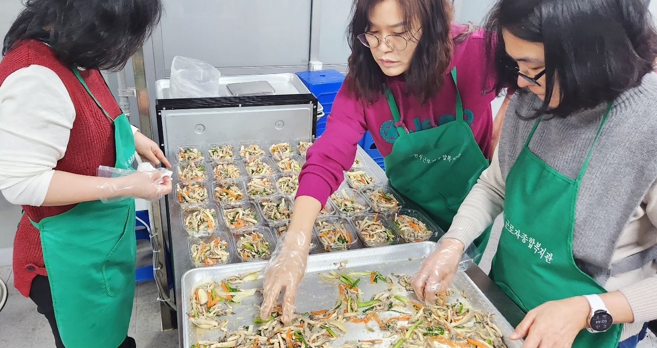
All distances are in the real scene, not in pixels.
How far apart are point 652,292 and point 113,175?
5.65 ft

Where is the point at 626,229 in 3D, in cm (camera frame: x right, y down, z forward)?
(86, 16, 123)

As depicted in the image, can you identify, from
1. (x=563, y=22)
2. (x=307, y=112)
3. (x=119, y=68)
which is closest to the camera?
(x=563, y=22)

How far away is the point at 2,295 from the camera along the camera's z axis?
3.00 metres

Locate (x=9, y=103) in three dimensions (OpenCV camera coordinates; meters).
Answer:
(-0.92, -0.20, 1.24)

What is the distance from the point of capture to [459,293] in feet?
4.97

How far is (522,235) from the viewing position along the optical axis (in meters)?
1.41

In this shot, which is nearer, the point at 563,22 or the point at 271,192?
the point at 563,22

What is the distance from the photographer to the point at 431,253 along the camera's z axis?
1.52 meters

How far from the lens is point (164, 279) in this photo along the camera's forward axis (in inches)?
88.3

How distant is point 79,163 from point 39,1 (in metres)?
0.54

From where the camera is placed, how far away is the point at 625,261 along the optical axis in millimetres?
1259

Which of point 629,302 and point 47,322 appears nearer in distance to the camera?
point 629,302

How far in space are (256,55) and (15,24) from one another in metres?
2.63

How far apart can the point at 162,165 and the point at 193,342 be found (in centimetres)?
125

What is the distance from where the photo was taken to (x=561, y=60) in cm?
105

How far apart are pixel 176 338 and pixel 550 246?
2414 mm

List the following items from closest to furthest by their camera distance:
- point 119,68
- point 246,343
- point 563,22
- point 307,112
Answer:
point 563,22
point 246,343
point 119,68
point 307,112

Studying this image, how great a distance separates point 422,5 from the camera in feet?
4.95

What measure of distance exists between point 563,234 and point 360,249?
27.0 inches

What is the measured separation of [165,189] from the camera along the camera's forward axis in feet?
5.31

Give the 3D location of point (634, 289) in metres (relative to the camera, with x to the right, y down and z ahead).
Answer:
(0.82, 0.31, 1.15)
